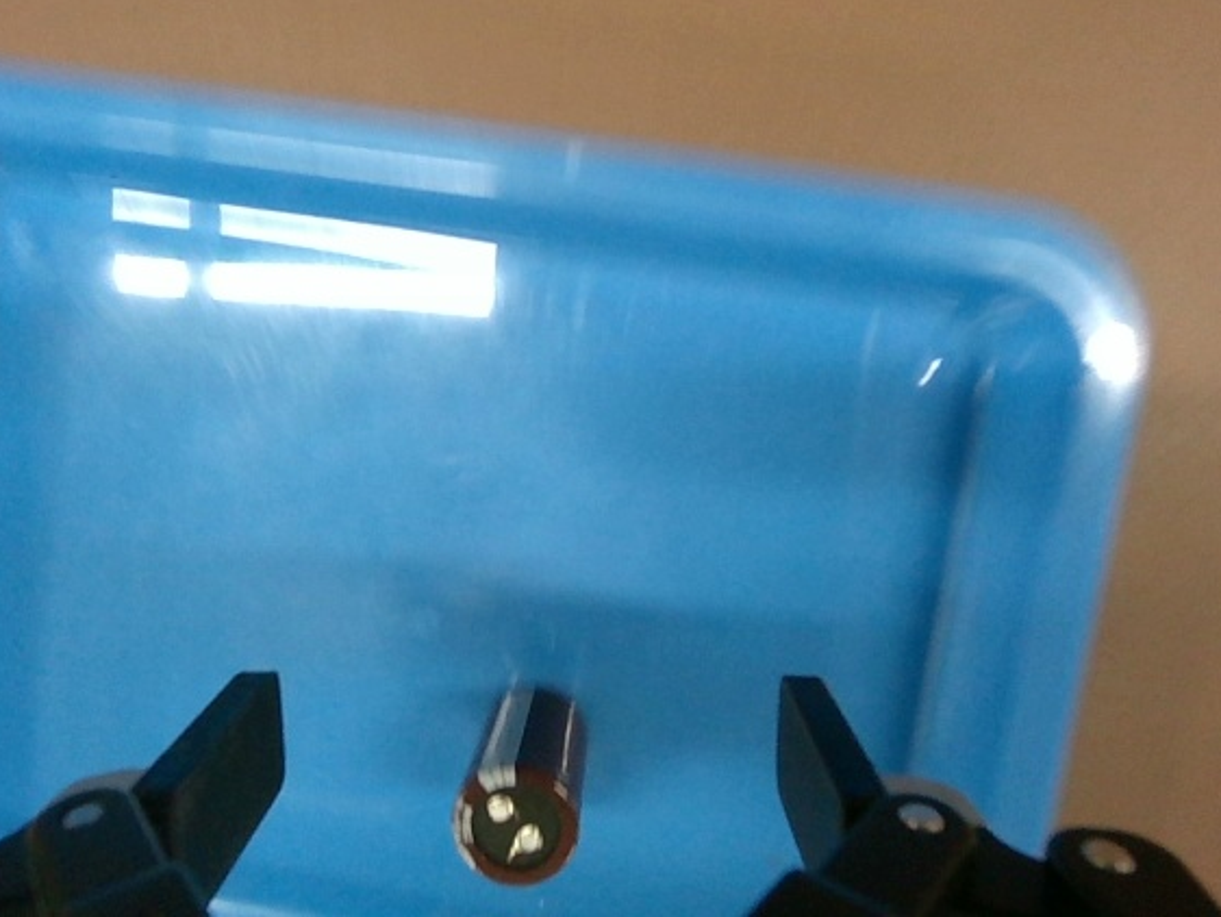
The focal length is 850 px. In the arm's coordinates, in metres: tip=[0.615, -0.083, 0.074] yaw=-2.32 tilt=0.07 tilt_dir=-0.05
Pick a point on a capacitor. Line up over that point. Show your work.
Capacitor: pixel (522, 789)
Where the gripper would land: (558, 612)
Gap right in the image ≈ -0.005 m
Gap up in the image ≈ -0.028 m
Image right, in the arm's axes = (cos(yaw), sin(yaw)) = (cos(-2.32), sin(-2.32)) = (-0.681, -0.732)
Image up, in the arm's axes = (-sin(yaw), cos(yaw)) = (0.732, -0.681)
Move = gap right × image right + gap up × image up = -0.005 × (-0.681, -0.732) + (-0.028) × (0.732, -0.681) = (-0.017, 0.023) m
Target = tip + move = (0.615, -0.083) + (-0.017, 0.023) = (0.598, -0.060) m
Distance to move = √((-0.017)² + 0.023²) = 0.029 m
Lined up before moving (within 0.02 m)? 0.029 ≥ 0.02, so no
